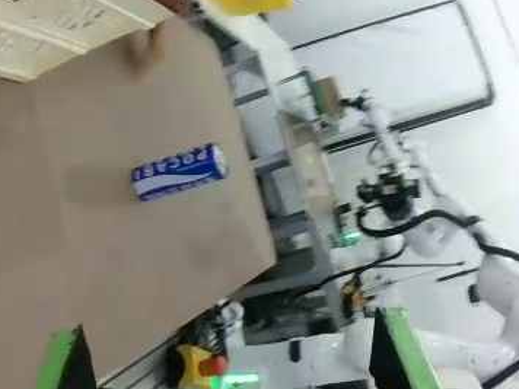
Q: What would a ruler say the blue can is, lengthwise?
A: around 13.2 centimetres
